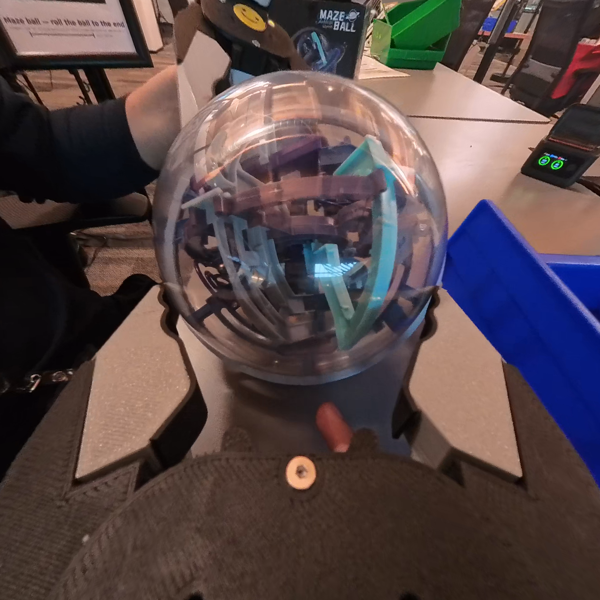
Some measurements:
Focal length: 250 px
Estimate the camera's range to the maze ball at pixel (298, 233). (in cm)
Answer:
9.6
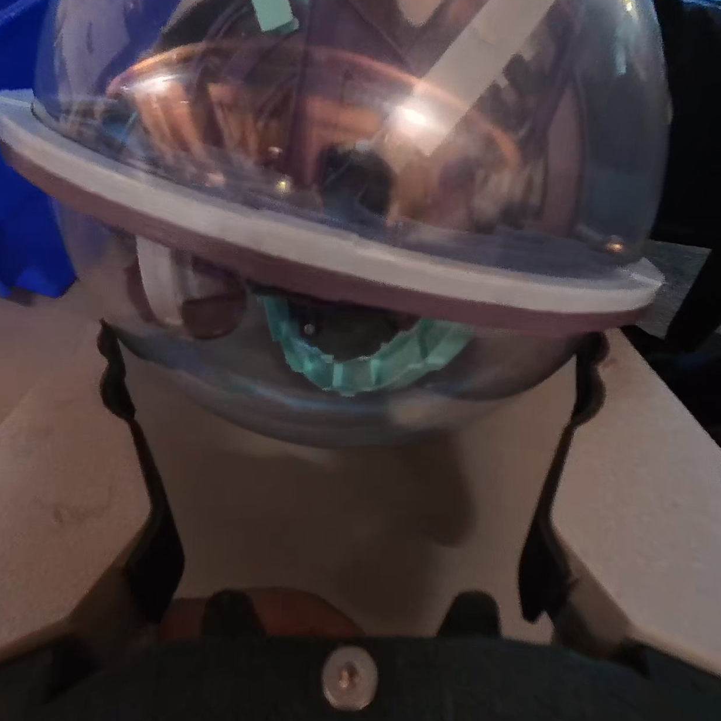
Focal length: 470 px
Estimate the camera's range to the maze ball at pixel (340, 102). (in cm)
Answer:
7.0
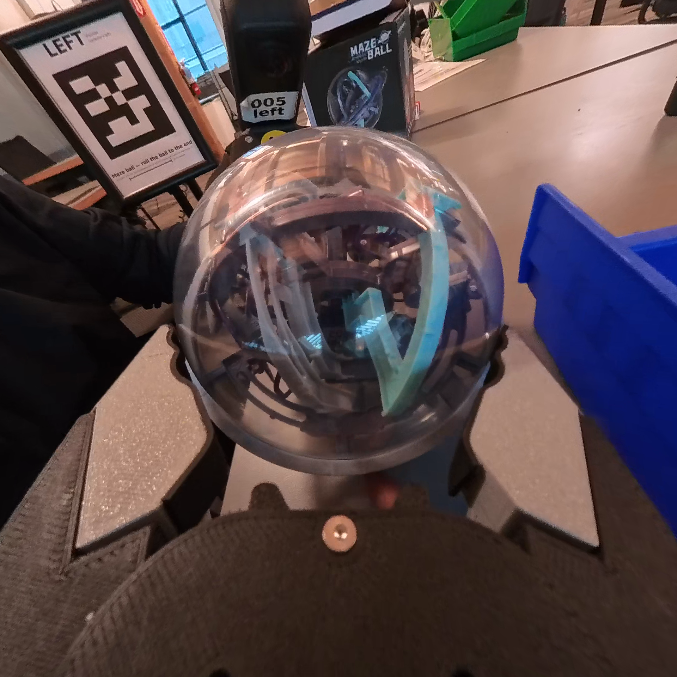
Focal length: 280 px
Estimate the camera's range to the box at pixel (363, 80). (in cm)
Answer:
46.8
